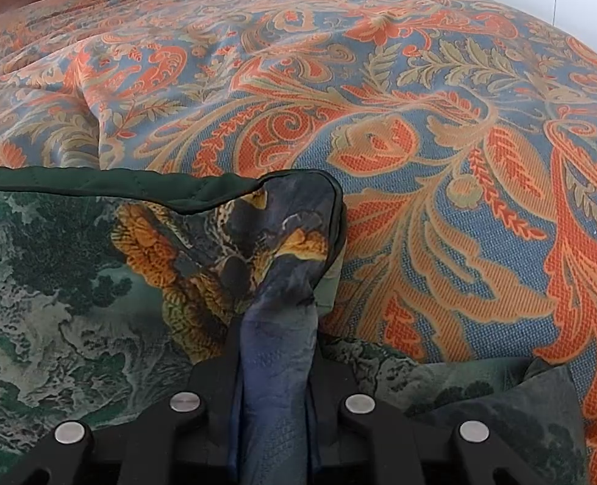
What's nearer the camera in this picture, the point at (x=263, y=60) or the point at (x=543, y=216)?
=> The point at (x=543, y=216).
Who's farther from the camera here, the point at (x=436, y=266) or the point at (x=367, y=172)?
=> The point at (x=367, y=172).
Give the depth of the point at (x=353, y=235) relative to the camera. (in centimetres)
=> ~14.1cm.
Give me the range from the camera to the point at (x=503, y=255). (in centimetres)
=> ~12.2cm.
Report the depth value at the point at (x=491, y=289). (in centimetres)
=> ~11.8cm.
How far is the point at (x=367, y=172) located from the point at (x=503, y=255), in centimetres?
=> ~6.7cm.
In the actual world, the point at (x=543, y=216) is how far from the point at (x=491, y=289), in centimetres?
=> ~3.9cm.
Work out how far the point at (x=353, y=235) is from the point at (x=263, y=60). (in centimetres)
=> ~16.2cm.
